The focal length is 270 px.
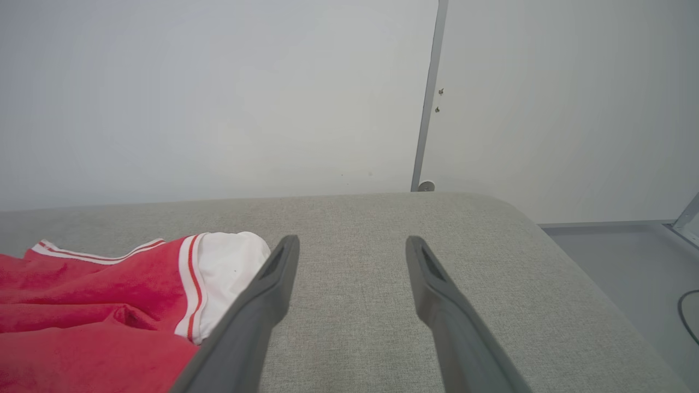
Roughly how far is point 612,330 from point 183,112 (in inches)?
27.15

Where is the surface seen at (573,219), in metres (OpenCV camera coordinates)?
(0.683, 0.006, 0.811)

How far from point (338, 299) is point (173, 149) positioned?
49.4 cm

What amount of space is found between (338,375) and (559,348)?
194 millimetres

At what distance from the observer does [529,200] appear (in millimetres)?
757

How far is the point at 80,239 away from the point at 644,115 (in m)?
1.155

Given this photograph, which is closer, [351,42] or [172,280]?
[172,280]

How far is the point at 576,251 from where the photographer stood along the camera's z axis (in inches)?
32.49

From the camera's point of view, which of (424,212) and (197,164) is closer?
(424,212)

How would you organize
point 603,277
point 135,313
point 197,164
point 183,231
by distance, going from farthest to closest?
point 603,277, point 197,164, point 183,231, point 135,313

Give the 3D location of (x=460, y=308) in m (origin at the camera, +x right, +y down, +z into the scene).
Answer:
(0.031, 0.026, 0.076)

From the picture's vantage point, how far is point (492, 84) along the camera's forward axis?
0.577 metres

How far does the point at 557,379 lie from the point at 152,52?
26.97 inches

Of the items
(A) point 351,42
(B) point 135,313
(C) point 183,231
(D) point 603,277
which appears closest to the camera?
(B) point 135,313

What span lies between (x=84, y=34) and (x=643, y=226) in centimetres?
154.8

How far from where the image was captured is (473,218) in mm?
391

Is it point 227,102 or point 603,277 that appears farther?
point 603,277

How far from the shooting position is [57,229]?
13.93 inches

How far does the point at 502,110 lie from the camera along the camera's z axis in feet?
2.002

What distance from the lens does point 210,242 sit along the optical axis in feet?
0.876

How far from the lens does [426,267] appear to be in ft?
0.305

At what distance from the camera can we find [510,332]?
24.0 centimetres

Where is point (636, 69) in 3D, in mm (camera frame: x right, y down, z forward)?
(648, -335, 575)
